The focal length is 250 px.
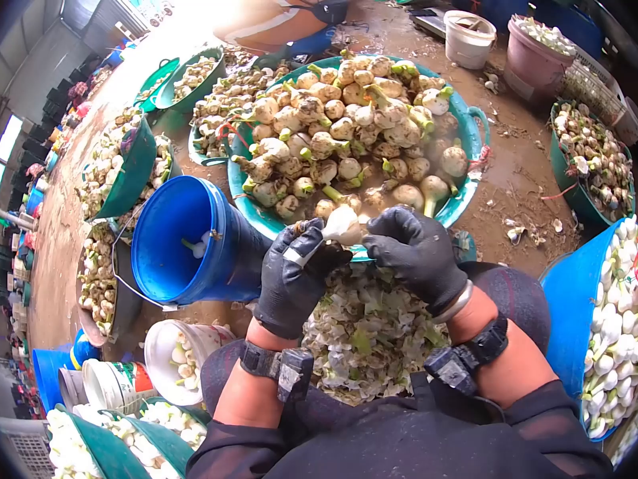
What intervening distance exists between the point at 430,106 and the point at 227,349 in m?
0.603

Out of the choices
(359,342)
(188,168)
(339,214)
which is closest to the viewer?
(339,214)

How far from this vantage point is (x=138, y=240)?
0.553 metres

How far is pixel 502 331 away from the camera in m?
0.188

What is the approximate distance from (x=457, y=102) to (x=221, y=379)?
708mm

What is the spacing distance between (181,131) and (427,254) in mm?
1617

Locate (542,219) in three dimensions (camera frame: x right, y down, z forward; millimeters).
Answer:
(896, -77, 674)

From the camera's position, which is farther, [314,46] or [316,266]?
[314,46]

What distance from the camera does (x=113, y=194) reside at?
679 mm

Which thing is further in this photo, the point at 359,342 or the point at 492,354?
the point at 359,342

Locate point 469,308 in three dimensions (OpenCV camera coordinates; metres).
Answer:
(0.146, 0.068, 0.201)

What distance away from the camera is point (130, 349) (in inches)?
36.47

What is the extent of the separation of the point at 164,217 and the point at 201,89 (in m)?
1.026

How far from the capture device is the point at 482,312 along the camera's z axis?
19.8 cm

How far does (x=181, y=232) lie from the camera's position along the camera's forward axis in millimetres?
713

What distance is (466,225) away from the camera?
0.714m

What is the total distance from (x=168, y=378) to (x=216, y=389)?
0.506 meters

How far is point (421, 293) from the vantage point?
219 mm

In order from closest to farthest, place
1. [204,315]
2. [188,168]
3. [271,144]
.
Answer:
1. [271,144]
2. [204,315]
3. [188,168]

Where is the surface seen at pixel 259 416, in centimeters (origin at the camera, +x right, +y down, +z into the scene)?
(-7.4, 21.8, 23.8)

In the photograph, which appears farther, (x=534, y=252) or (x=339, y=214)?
(x=534, y=252)

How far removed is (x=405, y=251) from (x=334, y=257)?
0.315 ft

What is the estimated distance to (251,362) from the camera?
0.253m
